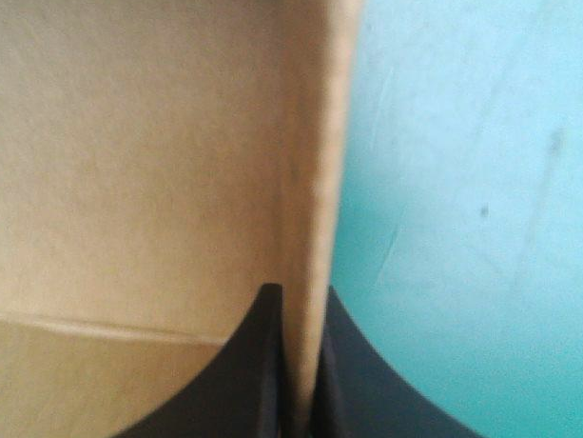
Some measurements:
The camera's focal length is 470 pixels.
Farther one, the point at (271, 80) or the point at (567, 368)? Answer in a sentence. Between the point at (271, 80) and the point at (567, 368), the more distant from the lens is the point at (567, 368).
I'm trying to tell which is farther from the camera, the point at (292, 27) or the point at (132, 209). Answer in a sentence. Between the point at (292, 27) and the point at (132, 209), the greater distance from the camera belongs to the point at (132, 209).
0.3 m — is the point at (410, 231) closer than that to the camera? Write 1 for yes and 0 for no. 1
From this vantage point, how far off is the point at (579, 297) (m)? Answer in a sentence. The z-distance from the camera to the point at (579, 297) is 0.193 m.
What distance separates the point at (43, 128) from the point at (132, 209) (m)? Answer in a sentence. The point at (43, 128) and the point at (132, 209) sit about 0.046 m from each other.
